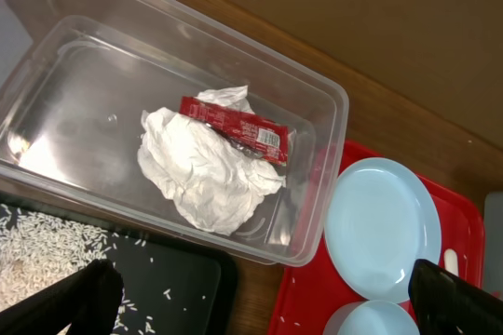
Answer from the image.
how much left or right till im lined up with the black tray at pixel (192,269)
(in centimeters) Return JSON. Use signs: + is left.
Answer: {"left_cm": 7.7}
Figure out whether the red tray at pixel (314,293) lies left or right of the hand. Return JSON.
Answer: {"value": "right"}
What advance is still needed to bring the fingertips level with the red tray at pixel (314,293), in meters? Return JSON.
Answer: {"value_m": 0.183}
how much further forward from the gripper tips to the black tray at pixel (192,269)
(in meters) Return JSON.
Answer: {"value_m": 0.165}
